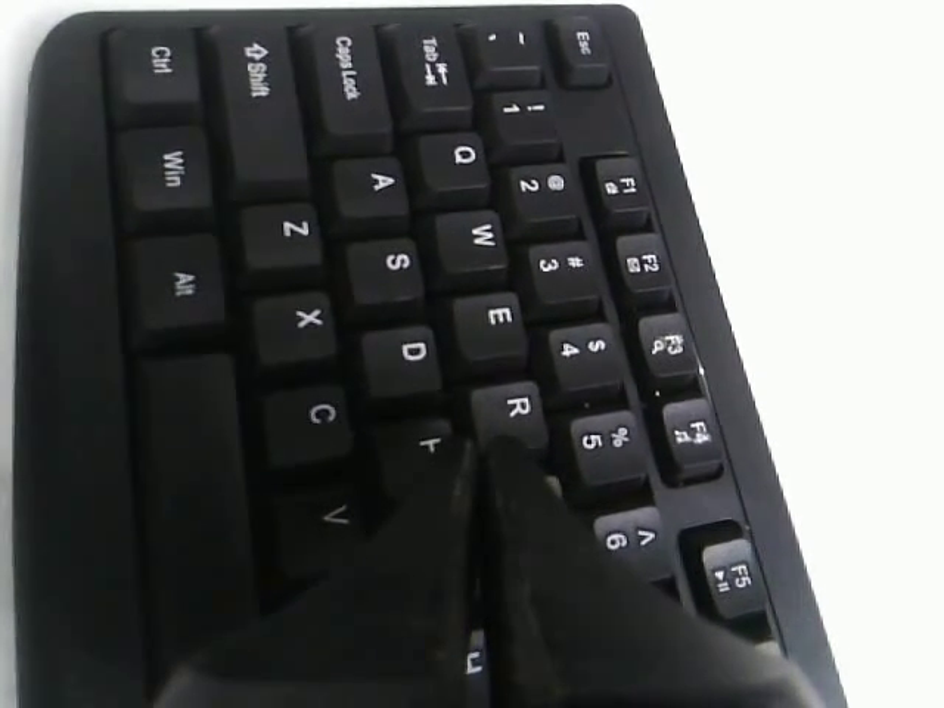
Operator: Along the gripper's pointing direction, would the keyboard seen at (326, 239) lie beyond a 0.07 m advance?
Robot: No
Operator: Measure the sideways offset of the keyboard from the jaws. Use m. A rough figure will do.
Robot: 0.03 to the left
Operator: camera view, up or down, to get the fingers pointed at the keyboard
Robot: up
